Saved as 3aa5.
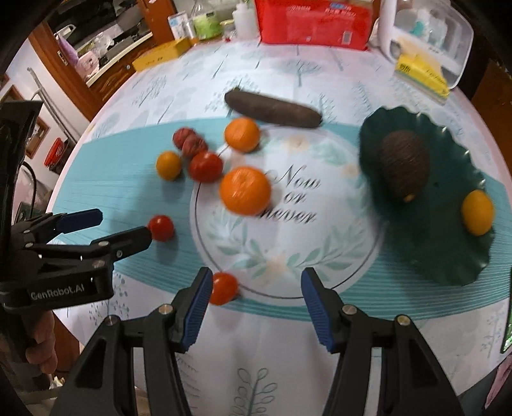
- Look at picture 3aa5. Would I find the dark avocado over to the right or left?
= right
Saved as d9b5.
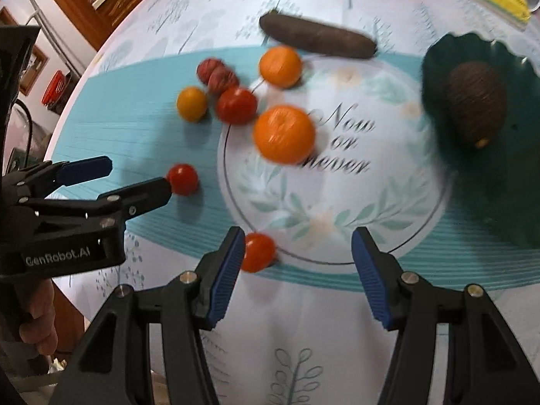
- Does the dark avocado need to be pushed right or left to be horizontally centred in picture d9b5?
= left
